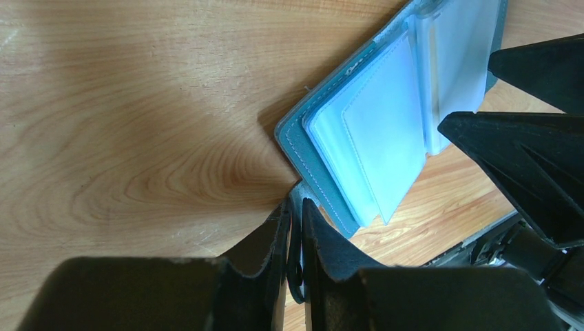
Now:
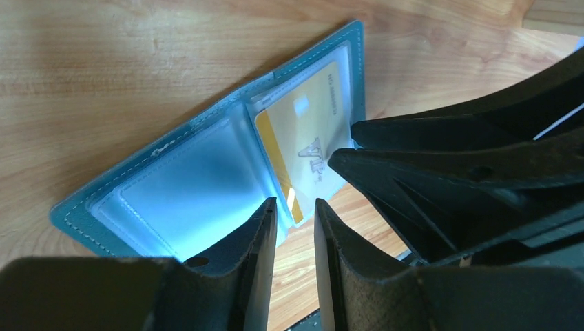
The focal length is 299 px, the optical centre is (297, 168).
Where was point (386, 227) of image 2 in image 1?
[471, 199]
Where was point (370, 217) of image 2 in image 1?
[461, 184]
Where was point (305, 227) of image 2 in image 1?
[409, 184]
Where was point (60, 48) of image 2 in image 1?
out of view
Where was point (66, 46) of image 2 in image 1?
out of view
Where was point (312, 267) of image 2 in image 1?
[406, 230]
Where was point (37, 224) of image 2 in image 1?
[226, 137]
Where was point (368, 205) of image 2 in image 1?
[462, 170]
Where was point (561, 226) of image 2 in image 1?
out of view
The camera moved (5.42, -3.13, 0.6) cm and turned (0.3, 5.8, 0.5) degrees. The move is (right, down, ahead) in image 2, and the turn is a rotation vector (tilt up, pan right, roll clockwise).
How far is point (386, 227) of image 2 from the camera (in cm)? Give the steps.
Match in image 1: (471, 199)
Lens distortion: small
Corrected for the turn = (471, 199) rotated by (-0.3, -5.8, -0.5) degrees = (433, 198)
Disparity in x = 433 - 386 = 47 px
Pixels from centre = 433 - 297 = 136 px
Depth = (focal length * move right - pixels from centre * move ahead) / disparity = (299 * 5.42 - 136 * 0.6) / 47 = (1620.58 - 81.6) / 47 = 1538.98 / 47 = 32.7 cm
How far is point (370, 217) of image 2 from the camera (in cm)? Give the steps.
Match in image 1: (461, 184)
Lens distortion: small
Corrected for the turn = (461, 184) rotated by (-0.3, -5.8, -0.5) degrees = (424, 184)
Disparity in x = 424 - 370 = 54 px
Pixels from centre = 424 - 297 = 127 px
Depth = (focal length * move right - pixels from centre * move ahead) / disparity = (299 * 5.42 - 127 * 0.6) / 54 = (1620.58 - 76.2) / 54 = 1544.38 / 54 = 28.6 cm
